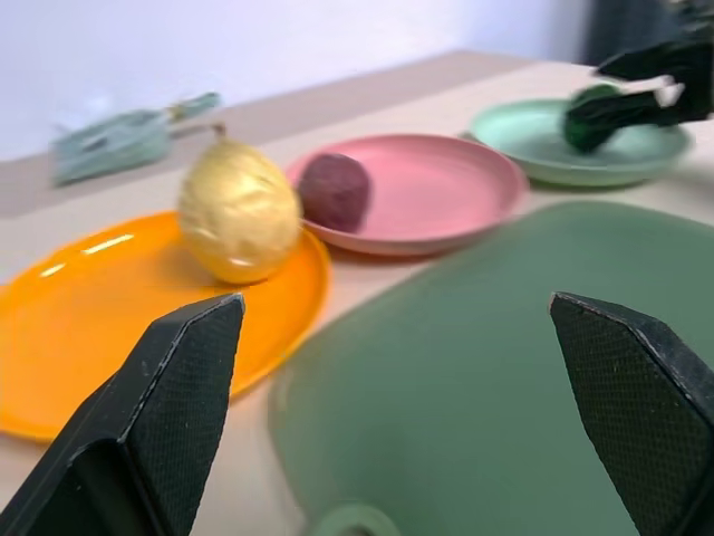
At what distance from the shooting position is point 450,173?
390 millimetres

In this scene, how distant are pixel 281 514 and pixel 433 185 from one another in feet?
0.93

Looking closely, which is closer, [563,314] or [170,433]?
[170,433]

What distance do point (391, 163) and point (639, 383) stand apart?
1.175 feet

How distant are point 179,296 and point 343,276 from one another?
0.331ft

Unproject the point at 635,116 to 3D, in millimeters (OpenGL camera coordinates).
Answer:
(234, 128, -369)

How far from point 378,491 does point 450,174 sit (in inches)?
11.40

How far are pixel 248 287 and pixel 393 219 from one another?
0.12 meters

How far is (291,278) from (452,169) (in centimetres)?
19.9

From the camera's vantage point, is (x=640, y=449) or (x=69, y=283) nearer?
(x=640, y=449)

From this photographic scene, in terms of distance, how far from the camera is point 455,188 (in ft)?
1.22

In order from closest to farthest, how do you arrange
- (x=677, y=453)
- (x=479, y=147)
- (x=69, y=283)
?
(x=677, y=453) → (x=69, y=283) → (x=479, y=147)

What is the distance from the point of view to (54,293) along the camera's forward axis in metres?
0.27

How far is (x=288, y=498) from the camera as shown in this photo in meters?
0.16

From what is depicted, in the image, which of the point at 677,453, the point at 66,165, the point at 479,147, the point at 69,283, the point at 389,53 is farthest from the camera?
the point at 389,53

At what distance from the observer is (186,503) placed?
6.8cm

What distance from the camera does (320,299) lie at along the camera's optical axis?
239mm

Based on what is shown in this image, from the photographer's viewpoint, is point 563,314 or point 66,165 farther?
point 66,165

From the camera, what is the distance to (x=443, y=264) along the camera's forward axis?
0.926 feet

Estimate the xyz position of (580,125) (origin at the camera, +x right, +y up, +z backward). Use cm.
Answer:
(20.3, 13.0, -39.8)

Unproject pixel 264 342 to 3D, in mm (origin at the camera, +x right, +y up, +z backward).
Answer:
(-48, -38, -231)

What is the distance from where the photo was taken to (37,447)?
19.1 centimetres

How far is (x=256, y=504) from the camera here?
16.4cm
